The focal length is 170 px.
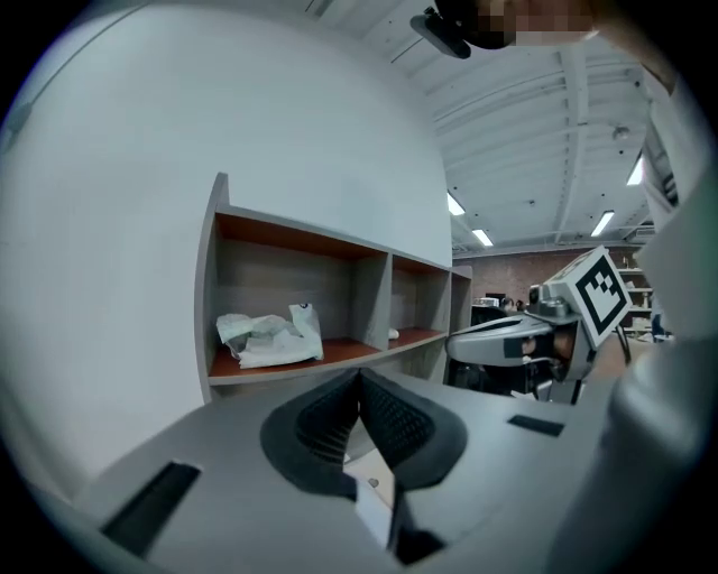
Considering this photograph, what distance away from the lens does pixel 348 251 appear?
344 millimetres

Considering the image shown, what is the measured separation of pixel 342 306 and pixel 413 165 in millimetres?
712

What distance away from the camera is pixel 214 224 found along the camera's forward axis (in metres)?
0.173

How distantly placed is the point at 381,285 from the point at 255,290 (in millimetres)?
256

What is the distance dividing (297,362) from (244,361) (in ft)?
0.260

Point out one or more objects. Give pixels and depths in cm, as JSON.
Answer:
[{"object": "crumpled white bag", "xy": [267, 338], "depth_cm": 21.9}]

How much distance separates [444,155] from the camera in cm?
162.7

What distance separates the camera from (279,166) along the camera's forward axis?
1.079 feet

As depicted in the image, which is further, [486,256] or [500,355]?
[486,256]

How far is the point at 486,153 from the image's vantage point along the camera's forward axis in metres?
1.409

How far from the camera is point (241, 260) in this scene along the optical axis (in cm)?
28.5

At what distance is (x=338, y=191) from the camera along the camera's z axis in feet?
1.395

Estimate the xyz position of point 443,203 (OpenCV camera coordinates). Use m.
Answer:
(0.468, -0.456, 0.817)

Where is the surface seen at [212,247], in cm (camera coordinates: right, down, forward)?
(-19.6, -5.3, 18.4)

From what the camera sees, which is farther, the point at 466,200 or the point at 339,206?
the point at 466,200

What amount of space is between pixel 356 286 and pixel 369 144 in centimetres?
51.7

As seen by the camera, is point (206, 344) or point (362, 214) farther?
point (362, 214)

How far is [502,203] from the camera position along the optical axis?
2.291m
